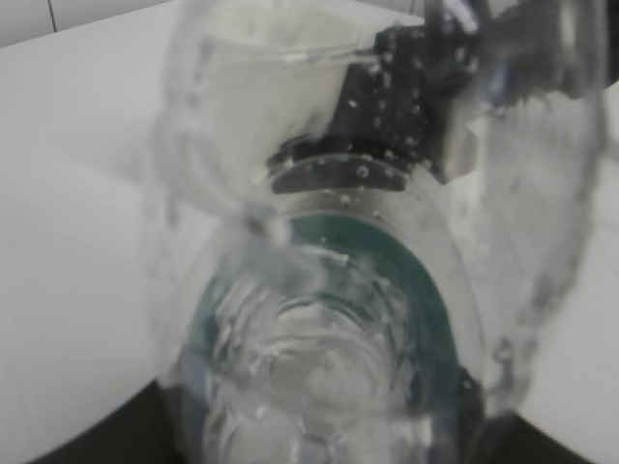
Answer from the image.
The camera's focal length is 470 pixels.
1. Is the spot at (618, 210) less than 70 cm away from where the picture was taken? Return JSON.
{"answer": true}
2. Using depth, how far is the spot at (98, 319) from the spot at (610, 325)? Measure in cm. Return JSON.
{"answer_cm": 22.6}
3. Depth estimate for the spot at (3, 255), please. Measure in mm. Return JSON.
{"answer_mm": 223}
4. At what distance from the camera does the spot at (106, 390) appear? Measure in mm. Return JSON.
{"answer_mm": 177}
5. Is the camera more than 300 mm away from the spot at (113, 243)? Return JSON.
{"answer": false}
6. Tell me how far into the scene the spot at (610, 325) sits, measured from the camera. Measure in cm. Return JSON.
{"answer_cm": 21.7}
